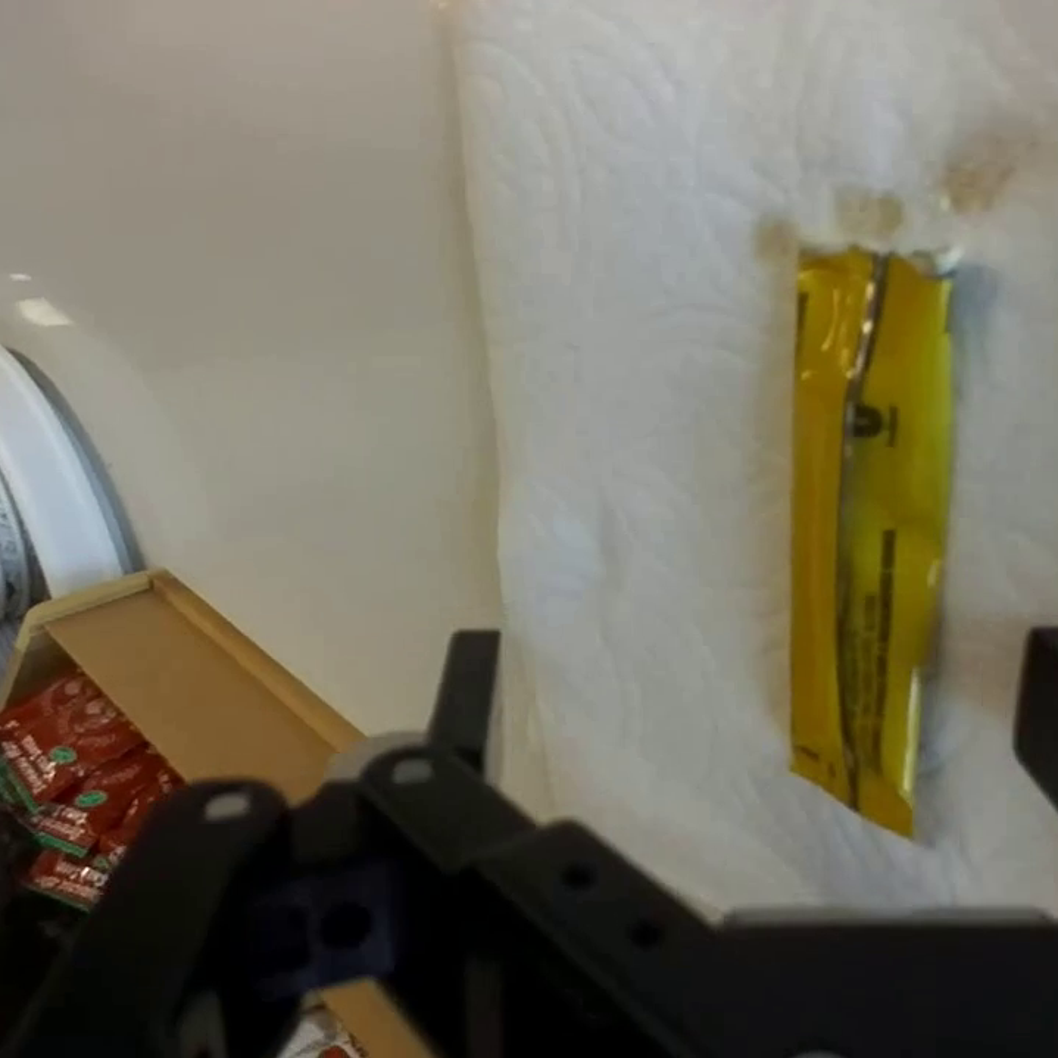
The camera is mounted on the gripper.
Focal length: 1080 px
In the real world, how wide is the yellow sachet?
2.5 centimeters

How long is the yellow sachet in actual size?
9.4 centimeters

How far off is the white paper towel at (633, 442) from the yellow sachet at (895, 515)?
5.9 centimeters

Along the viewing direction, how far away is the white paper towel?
20.9 centimeters

